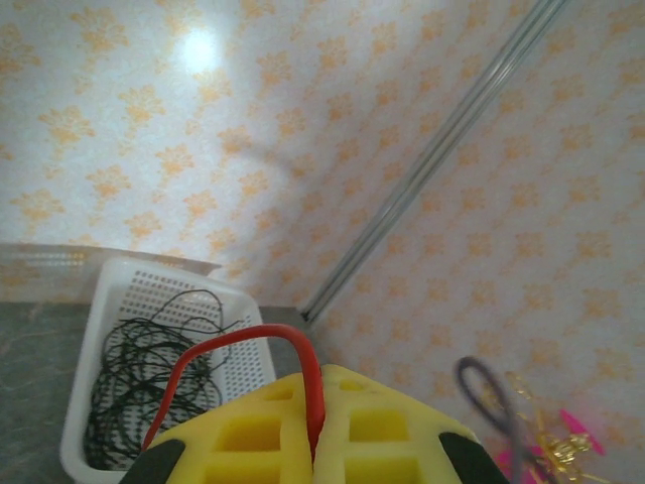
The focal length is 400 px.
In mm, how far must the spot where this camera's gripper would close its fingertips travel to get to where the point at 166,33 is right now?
505

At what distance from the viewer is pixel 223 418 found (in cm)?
6.9

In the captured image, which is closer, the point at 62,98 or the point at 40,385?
the point at 62,98

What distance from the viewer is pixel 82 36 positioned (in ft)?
1.42

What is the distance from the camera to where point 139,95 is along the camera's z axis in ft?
1.64

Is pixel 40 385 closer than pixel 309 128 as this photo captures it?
Yes

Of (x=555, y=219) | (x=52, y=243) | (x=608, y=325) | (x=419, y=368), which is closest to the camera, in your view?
(x=52, y=243)

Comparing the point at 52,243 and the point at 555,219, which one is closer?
the point at 52,243

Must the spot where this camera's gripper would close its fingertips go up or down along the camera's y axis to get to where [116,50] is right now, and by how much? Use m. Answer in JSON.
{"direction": "up", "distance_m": 0.257}

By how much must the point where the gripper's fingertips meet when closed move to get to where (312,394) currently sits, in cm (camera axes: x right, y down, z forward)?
(-0.2, -0.6, -2.0)

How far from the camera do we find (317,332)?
1022mm

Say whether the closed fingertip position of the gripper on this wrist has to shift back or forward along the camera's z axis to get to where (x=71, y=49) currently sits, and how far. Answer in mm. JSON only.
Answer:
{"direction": "forward", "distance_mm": 340}

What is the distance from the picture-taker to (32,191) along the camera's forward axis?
51.1cm

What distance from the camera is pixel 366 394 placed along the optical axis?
76mm

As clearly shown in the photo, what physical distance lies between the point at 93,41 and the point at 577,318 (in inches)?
30.93

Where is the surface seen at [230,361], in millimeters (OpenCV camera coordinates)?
(-148, 201, 672)

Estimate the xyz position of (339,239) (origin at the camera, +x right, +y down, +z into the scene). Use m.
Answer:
(0.049, -0.008, 0.909)

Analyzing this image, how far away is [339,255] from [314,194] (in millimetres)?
224

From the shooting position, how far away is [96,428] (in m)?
0.49

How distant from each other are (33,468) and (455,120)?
2.825ft

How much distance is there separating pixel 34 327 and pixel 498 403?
762mm

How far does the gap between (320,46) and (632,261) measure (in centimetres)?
57.2

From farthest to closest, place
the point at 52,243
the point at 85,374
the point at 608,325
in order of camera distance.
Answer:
the point at 608,325
the point at 52,243
the point at 85,374

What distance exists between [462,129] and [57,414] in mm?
824

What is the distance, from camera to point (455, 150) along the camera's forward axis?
82.6 centimetres

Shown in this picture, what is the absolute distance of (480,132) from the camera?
794mm

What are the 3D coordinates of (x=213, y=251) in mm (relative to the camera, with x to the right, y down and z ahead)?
(-195, 16, 741)
